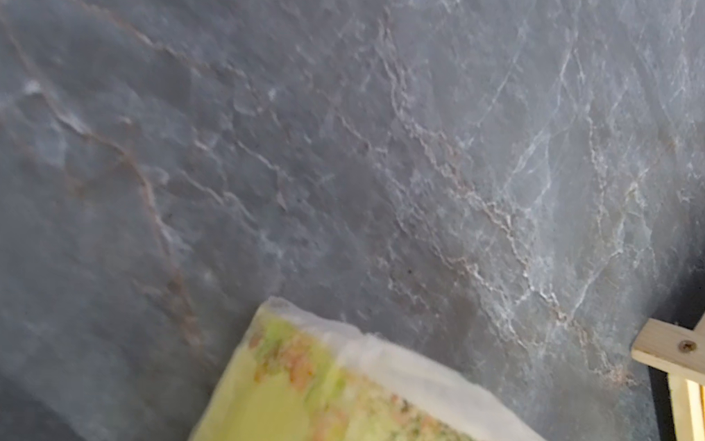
Of the point at [182, 308] and the point at [468, 87], the shallower in depth is the point at [182, 308].
From the lens, the point at [582, 32] is about 17 centimetres away.
In camera coordinates, the point at [134, 438] has a depth of 9 centimetres.
